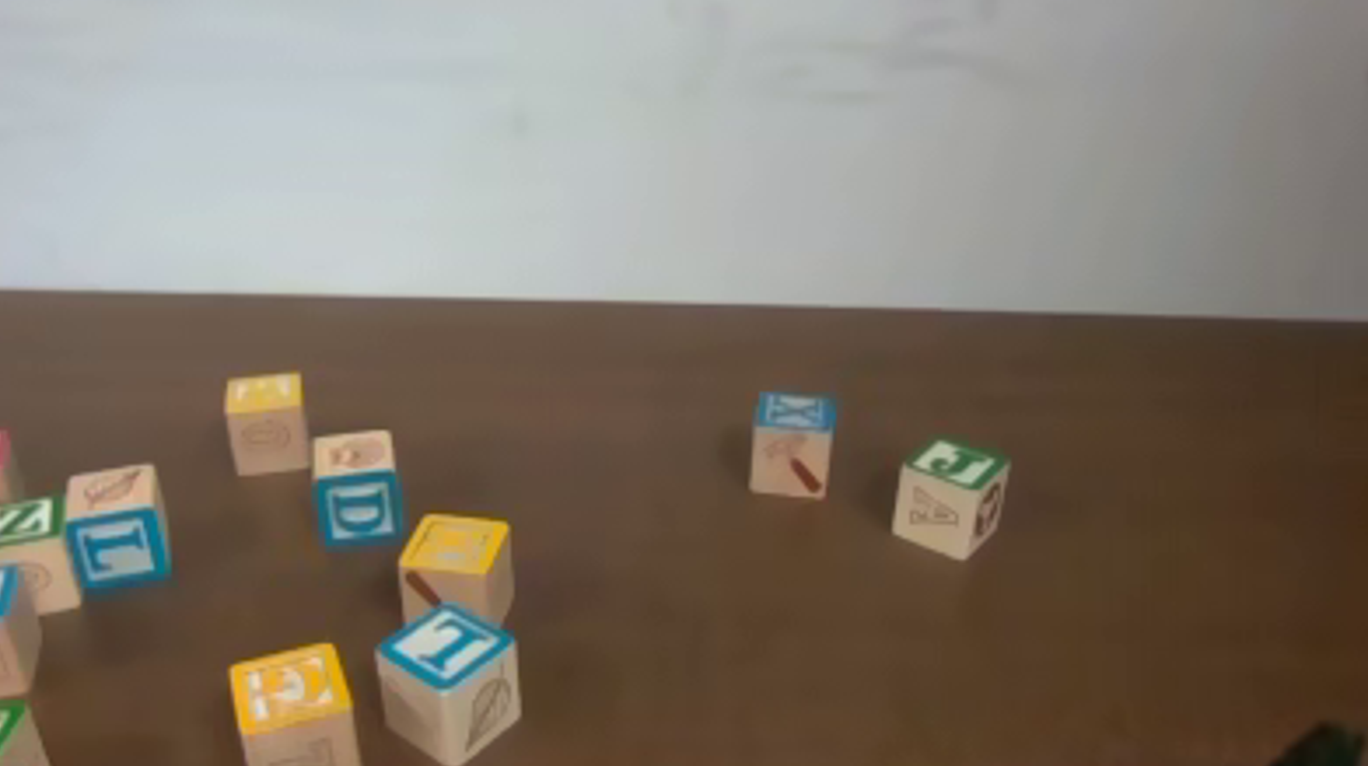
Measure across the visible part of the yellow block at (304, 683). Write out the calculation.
True size ≈ 3.0 cm
Opposite edges: (237, 702), (341, 674)
Size in pixels = √((341 − 237)² + (702 − 674)²) = 108 px
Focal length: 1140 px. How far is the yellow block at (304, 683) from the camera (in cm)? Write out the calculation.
Depth = focal length × true size ÷ size in pixels = 1140 × 3.0 ÷ 108 = 31.7 cm
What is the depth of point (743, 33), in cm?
57.1
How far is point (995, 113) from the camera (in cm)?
58.3
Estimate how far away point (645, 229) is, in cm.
62.4
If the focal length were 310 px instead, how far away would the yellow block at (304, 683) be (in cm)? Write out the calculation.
Depth = focal length × true size ÷ size in pixels = 310 × 3.0 ÷ 108 = 8.6 cm
